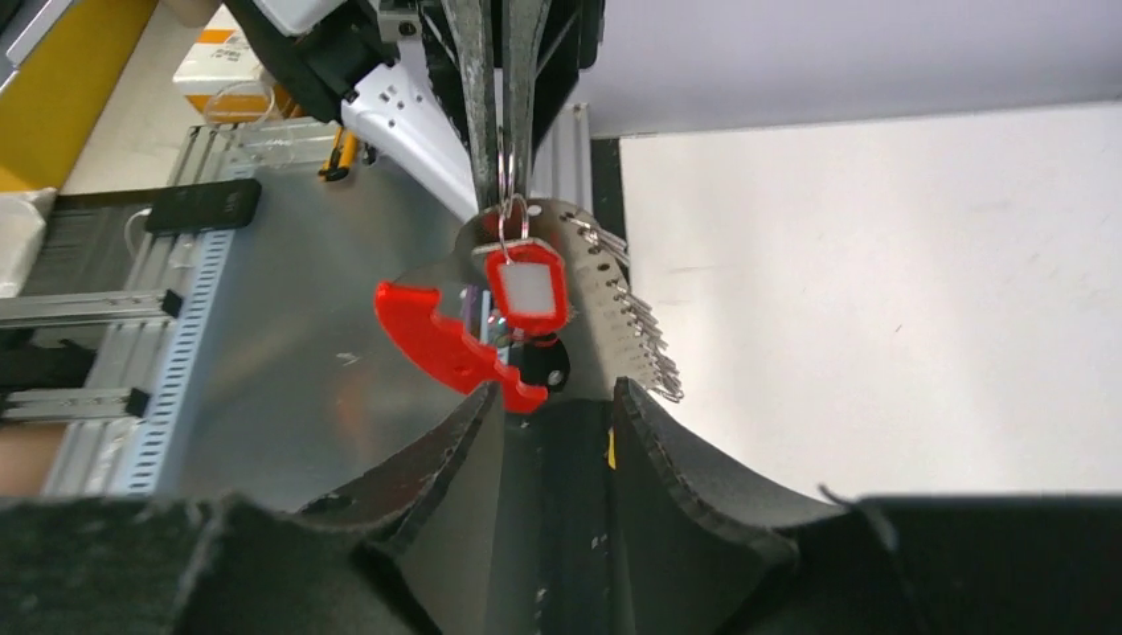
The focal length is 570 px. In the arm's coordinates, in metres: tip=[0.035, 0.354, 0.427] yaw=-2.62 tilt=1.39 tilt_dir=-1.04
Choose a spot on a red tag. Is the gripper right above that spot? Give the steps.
Red tag: at (527, 277)
Spot straight below the gripper: (601, 565)
Offset right in the image: about -0.009 m
Offset up in the image: about 0.039 m
Image right, in the arm's axes = (cos(yaw), sin(yaw)) = (cos(-2.62), sin(-2.62)) = (-0.867, -0.498)
Image up, in the arm's axes = (-sin(yaw), cos(yaw)) = (0.498, -0.867)
Move = offset right * image right + offset up * image up = -0.009 * (-0.867, -0.498) + 0.039 * (0.498, -0.867) = (0.027, -0.029) m
New position = tip + move = (0.035, 0.354) + (0.027, -0.029) = (0.062, 0.325) m
Distance to move = sqrt(0.027^2 + (-0.029)^2) = 0.040 m
Lined up (within 0.02 m)? 0.040 >= 0.02, so no
